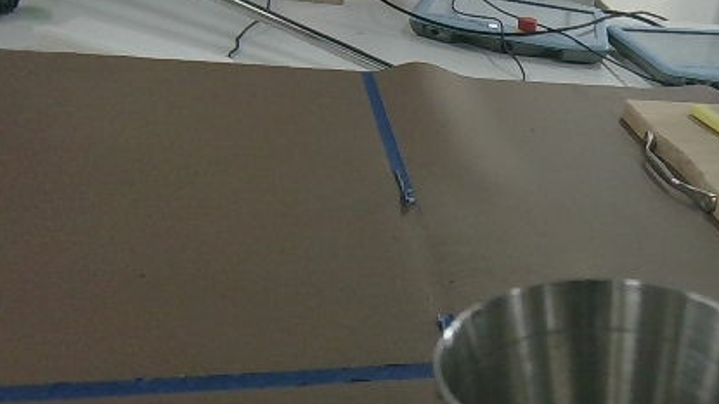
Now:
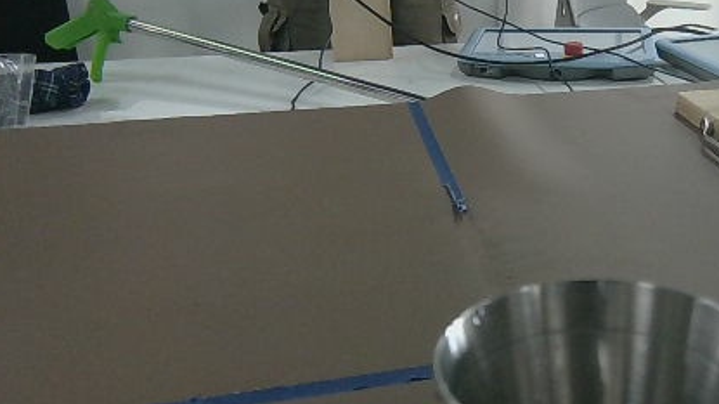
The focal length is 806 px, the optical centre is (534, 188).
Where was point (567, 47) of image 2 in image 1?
[521, 22]
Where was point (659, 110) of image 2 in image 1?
[606, 113]
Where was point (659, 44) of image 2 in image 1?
[610, 30]
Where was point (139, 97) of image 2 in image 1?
[73, 12]
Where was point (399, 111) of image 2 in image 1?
[352, 81]
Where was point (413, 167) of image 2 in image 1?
[363, 147]
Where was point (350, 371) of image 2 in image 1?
[293, 366]
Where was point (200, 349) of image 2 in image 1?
[143, 325]
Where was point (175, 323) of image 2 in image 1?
[119, 294]
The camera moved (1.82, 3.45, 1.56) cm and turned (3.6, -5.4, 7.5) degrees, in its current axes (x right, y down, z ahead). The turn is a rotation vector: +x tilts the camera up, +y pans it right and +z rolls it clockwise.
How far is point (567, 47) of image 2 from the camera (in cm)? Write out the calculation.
Match in image 1: (521, 22)
Lens distortion: small
Corrected for the turn = (521, 22) rotated by (-3.6, 5.4, -7.5) degrees = (579, 72)
Disparity in y = 72 − 47 = 25 px
Pixels from centre = 72 − 188 = -116 px
Depth = (focal length × move down − pixels from centre × move ahead) / disparity = (806 × 3.45 − (-116) × 1.56) / 25 = (2780.7 − (-180.96)) / 25 = 2961.66 / 25 = 118.5 cm
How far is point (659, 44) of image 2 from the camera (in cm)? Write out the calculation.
Match in image 1: (610, 30)
Lens distortion: small
Corrected for the turn = (610, 30) rotated by (-3.6, 5.4, -7.5) degrees = (668, 67)
Disparity in y = 67 − 44 = 23 px
Pixels from centre = 67 − 188 = -121 px
Depth = (focal length × move down − pixels from centre × move ahead) / disparity = (806 × 3.45 − (-121) × 1.56) / 23 = (2780.7 − (-188.76)) / 23 = 2969.46 / 23 = 129.1 cm
